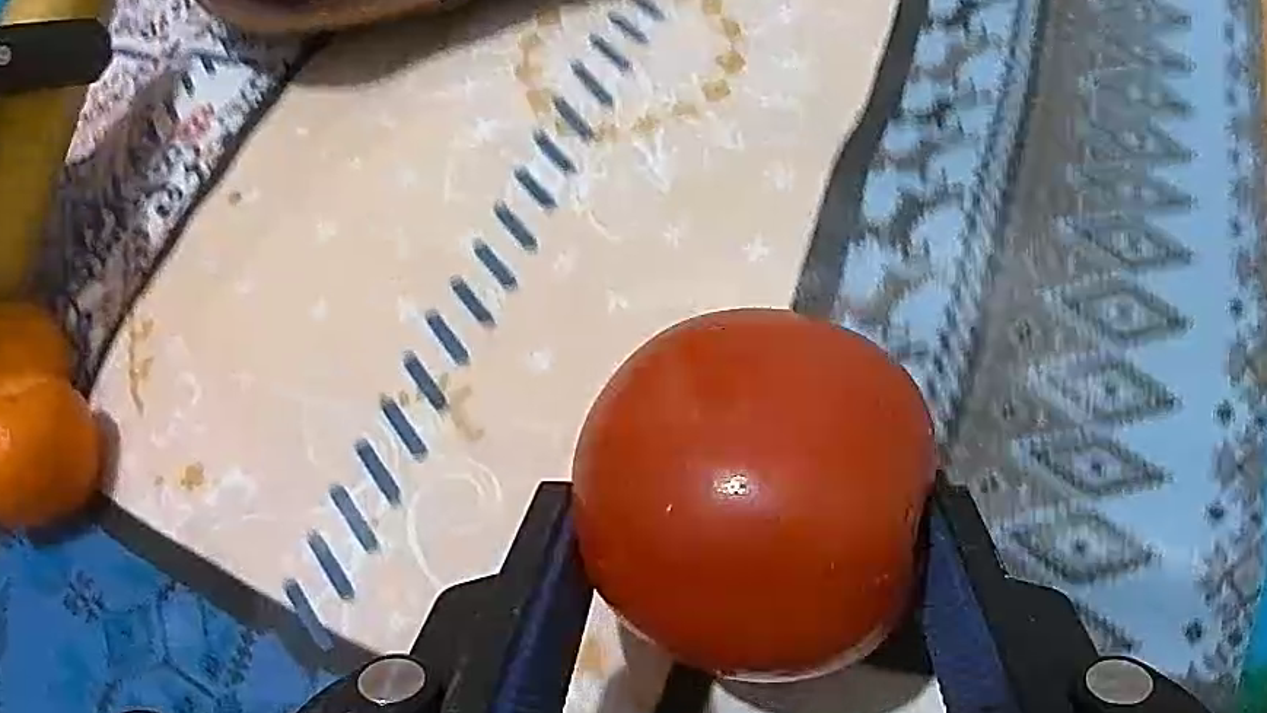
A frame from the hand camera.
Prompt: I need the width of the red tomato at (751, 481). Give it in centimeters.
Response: 4.3 cm

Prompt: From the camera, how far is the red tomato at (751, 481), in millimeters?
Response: 100 mm

